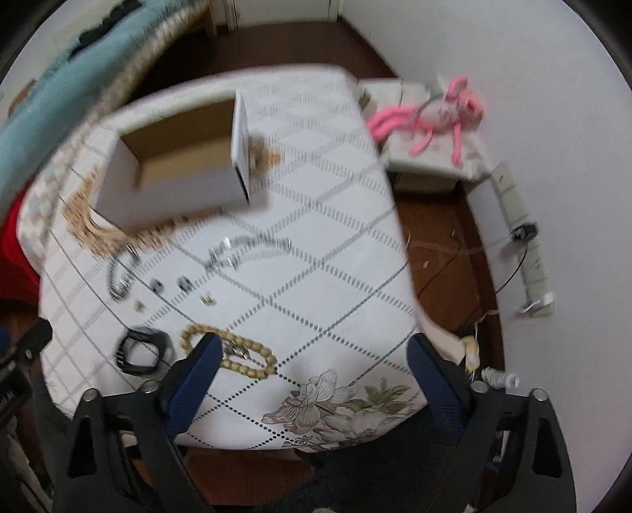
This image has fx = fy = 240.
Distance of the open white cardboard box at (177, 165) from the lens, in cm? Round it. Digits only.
27
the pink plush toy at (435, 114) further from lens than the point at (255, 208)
yes
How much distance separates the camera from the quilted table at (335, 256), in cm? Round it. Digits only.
25
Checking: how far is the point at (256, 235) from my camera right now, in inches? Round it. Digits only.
10
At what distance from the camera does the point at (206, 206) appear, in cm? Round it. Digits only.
24
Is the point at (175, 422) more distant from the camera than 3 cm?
yes
